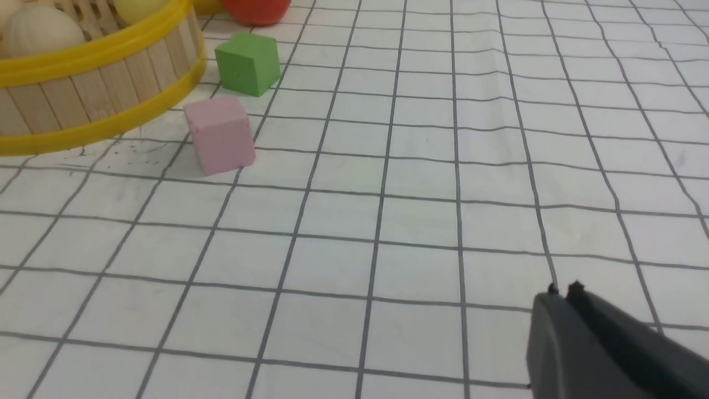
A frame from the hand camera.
Measure the width of the pink cube near (217, 118) from the image.
(A) 3.6cm
(B) 2.6cm
(C) 1.8cm
-> (A) 3.6cm
would the green cube near (247, 56) be more than 2.6cm across
(A) Yes
(B) No
-> (A) Yes
distance the green cube near (247, 56) and the pink cube near (217, 118)
(A) 9.0cm
(B) 2.2cm
(C) 4.4cm
-> (A) 9.0cm
